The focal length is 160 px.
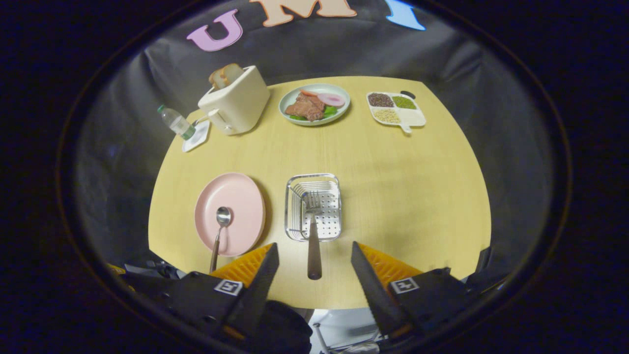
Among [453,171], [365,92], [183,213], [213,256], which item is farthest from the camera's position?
[365,92]

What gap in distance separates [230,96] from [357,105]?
0.359 metres

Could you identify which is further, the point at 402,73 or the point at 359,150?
the point at 402,73

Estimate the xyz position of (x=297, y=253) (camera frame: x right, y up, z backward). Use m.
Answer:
(-0.043, -0.161, -0.292)

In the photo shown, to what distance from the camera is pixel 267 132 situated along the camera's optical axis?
425 millimetres

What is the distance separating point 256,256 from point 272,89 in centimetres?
66.5

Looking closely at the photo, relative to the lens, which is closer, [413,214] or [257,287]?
[257,287]

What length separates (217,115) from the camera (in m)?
0.328

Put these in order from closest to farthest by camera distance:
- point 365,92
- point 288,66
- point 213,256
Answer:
point 213,256 → point 365,92 → point 288,66

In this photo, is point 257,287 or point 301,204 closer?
point 257,287

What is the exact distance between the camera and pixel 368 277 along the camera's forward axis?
9.0 centimetres

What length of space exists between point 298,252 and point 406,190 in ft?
0.885

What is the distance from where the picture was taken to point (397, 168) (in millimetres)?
333

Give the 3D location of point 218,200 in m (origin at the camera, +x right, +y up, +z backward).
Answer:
(-0.253, -0.050, -0.352)

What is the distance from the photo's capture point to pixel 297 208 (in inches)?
11.31

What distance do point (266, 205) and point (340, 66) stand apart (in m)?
0.675

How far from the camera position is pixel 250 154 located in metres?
0.404

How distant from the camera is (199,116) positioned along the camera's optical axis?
1.811 feet

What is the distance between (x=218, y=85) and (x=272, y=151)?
0.297m

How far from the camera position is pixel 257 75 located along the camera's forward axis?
0.372 m

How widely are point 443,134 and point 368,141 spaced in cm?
26.0

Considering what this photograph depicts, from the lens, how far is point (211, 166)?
1.342 ft

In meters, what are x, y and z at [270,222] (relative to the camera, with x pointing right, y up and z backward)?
(-0.103, -0.096, -0.324)
